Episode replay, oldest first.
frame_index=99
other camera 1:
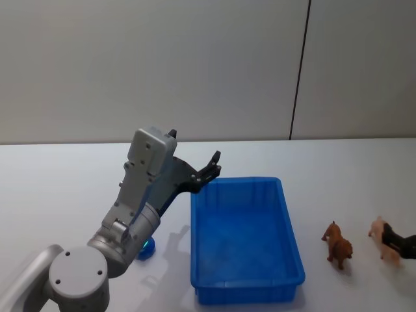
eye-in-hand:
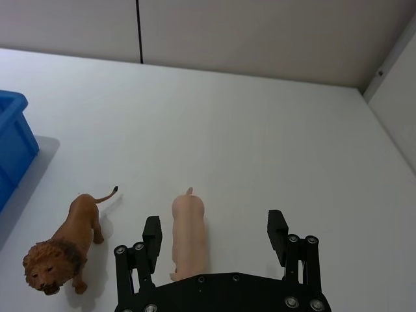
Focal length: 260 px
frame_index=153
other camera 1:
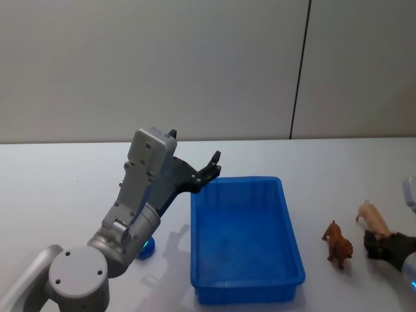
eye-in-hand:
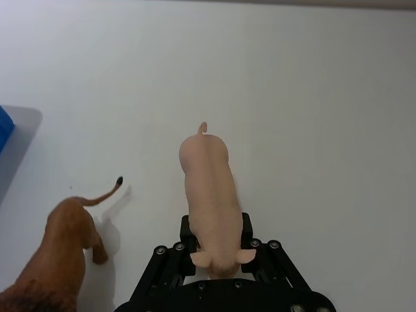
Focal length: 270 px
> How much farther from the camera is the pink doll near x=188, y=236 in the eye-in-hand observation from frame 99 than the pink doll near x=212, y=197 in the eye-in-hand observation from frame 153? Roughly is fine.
73 millimetres
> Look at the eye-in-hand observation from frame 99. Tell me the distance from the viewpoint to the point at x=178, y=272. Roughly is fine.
209 millimetres
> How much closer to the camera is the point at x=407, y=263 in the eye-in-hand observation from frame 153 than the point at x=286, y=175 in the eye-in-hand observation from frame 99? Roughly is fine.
142 millimetres
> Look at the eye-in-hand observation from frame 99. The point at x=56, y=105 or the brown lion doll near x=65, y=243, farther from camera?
the point at x=56, y=105
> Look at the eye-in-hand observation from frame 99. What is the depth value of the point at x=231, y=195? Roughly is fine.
294 millimetres
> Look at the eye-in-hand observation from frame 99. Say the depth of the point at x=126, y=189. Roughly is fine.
284 millimetres
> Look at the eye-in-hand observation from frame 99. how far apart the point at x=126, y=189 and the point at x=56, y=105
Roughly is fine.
188 millimetres
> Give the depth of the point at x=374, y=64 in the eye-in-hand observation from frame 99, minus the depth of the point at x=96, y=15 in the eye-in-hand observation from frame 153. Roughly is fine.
124 millimetres
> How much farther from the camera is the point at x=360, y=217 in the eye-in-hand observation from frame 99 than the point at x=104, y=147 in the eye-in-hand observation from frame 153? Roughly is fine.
63 millimetres
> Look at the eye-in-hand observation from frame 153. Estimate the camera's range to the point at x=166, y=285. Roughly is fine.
120 millimetres
